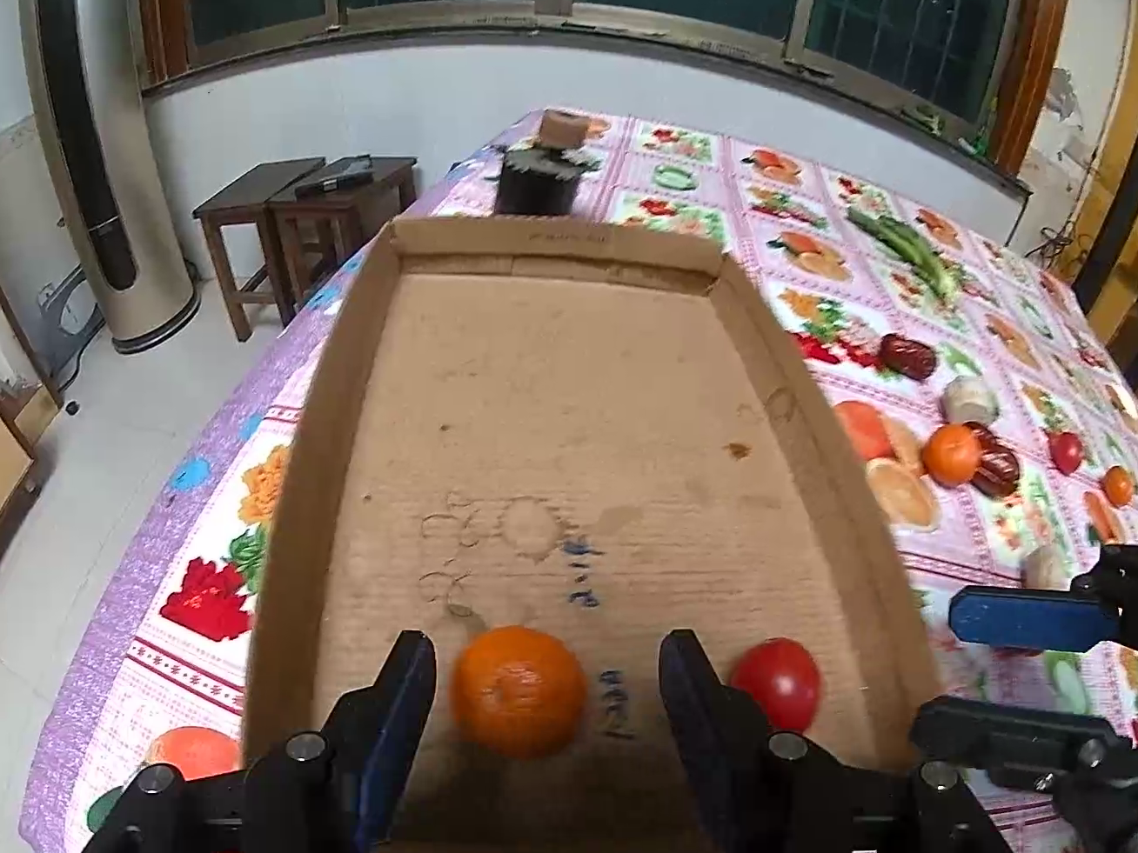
To tow the red tomato at (778,670) closer to the centre of the photo, which side of it should the rope be tied to, left or right? Answer: left
Which side of the red tomato at (778,670), left or right in the camera view, faces away from the tangerine at (517,682)? Answer: right
